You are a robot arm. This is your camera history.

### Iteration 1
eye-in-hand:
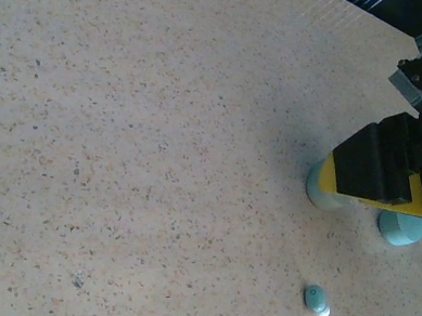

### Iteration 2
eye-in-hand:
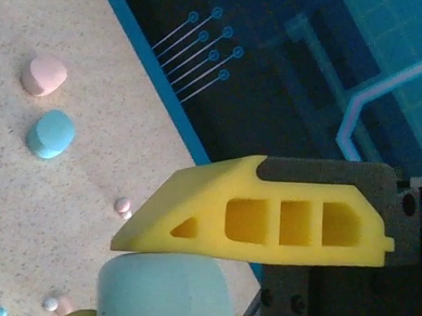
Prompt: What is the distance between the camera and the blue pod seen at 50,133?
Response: 43 centimetres, roughly.

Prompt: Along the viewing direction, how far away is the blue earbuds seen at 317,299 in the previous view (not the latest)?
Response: Close to 35 centimetres.

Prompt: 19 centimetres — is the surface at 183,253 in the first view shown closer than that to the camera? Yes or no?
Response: No.

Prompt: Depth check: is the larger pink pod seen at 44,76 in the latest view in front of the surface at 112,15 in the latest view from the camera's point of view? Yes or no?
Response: Yes.

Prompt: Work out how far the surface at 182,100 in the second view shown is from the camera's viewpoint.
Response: Somewhere near 76 centimetres.

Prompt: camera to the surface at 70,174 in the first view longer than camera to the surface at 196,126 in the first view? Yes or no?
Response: No.

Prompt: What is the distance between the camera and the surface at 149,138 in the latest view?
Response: Approximately 63 centimetres.

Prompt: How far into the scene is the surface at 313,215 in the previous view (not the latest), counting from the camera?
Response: 41 centimetres, roughly.

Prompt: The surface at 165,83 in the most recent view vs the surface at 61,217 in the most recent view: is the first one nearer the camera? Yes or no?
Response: No.

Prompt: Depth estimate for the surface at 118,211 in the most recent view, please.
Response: I'd estimate 50 centimetres.

